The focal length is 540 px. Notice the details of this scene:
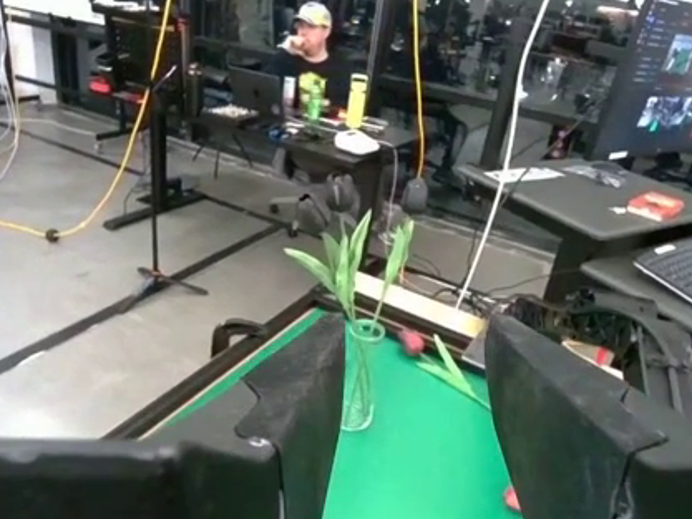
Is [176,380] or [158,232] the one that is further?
[158,232]

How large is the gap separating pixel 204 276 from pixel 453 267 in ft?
4.516

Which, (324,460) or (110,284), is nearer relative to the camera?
(324,460)

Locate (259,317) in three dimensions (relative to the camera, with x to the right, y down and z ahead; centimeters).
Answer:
(-38.6, 26.0, 243.1)

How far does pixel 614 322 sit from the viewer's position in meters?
0.502

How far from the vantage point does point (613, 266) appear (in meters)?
1.116

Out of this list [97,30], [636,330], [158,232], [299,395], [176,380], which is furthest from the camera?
[97,30]

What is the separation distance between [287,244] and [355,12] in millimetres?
1643

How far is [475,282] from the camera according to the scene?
9.912ft

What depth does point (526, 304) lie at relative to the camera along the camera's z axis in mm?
793

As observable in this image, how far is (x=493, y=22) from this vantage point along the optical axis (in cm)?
330.2

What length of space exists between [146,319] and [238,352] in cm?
166.1

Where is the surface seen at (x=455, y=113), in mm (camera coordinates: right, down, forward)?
(712, -949, 3462)

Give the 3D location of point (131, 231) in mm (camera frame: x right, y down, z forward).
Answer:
(-1180, -156, 2982)

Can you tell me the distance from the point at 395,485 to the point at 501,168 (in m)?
0.956

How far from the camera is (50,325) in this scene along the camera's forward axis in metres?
2.181

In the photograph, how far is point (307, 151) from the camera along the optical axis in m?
2.205

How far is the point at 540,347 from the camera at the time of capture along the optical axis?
9.2cm

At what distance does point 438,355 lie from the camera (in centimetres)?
87.3

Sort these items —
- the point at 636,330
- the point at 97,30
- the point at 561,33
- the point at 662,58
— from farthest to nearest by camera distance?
1. the point at 97,30
2. the point at 561,33
3. the point at 662,58
4. the point at 636,330

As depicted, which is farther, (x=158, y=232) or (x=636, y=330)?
(x=158, y=232)

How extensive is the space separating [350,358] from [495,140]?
87.2 centimetres

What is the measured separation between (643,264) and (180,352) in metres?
1.687
